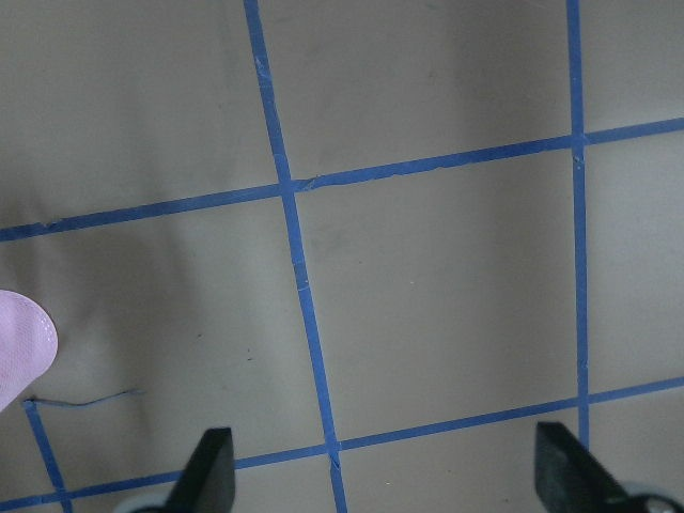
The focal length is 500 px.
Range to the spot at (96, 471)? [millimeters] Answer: approximately 442 millimeters
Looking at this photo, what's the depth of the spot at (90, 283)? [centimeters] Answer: approximately 39.9 centimeters
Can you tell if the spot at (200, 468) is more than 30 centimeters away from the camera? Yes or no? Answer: no
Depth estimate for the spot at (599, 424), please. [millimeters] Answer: approximately 474 millimeters
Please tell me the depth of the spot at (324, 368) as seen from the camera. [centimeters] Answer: approximately 43.5 centimeters
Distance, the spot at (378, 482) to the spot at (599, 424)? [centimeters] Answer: approximately 21.7 centimeters
